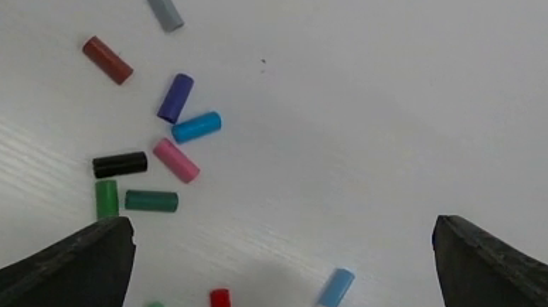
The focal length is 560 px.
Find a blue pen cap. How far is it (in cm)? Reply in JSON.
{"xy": [207, 123], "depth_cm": 35.3}
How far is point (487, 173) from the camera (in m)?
0.464
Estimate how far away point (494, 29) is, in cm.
48.2
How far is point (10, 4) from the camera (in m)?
0.311
